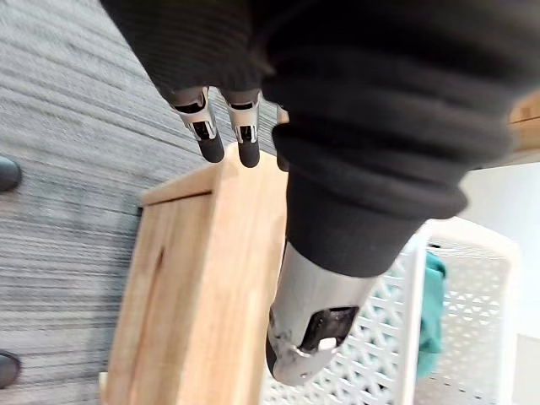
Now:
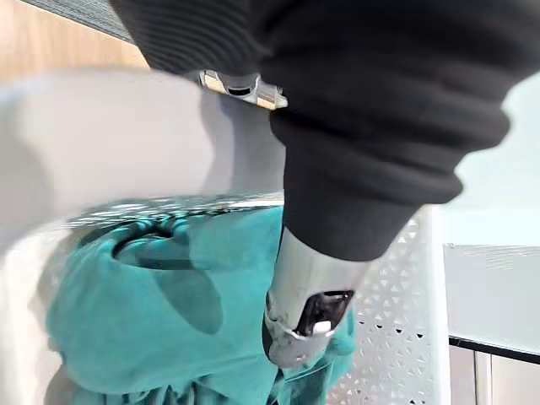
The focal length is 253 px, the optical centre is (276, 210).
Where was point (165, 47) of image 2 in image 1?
on the gripper
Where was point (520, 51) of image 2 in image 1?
on the gripper
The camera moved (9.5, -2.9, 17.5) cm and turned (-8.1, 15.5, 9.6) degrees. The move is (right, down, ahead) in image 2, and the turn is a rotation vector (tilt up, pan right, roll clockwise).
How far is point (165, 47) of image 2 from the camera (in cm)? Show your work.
Match in image 1: it moves with the camera, so can't triangulate
Estimated depth ≈ 6.3 cm
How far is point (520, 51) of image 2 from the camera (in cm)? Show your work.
Match in image 1: it moves with the camera, so can't triangulate
Estimated depth ≈ 3.9 cm
